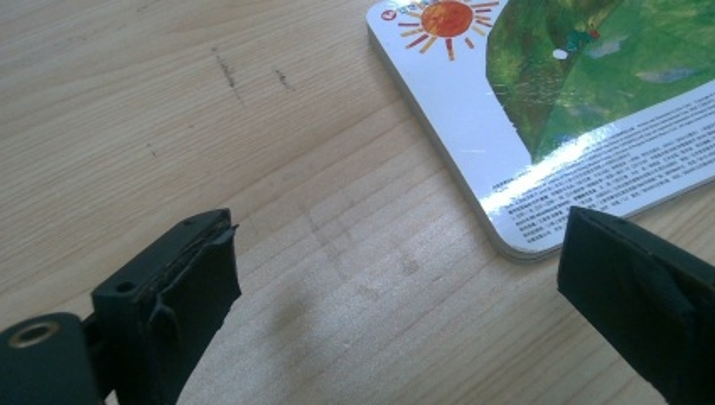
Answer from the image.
At what distance from the camera does the glossy book near (x=592, y=110) appear? I need it in millimetres.

131

Is pixel (x=326, y=129) further back in the scene than pixel (x=437, y=228)? (yes/no)

Yes.

Tell me if pixel (x=579, y=272) is farther away than pixel (x=707, y=193). (yes/no)

No.

Under 50 millimetres from the camera, pixel (x=587, y=253)? (yes/no)

No.

depth from camera for pixel (x=697, y=225)
I need it in millimetres.

122

In the actual world, pixel (x=707, y=193) is how far from pixel (x=579, y=272)? I need it in millimetres.

84

What's the z-distance of pixel (x=552, y=171) from the camera? I need it in millimetres.

123

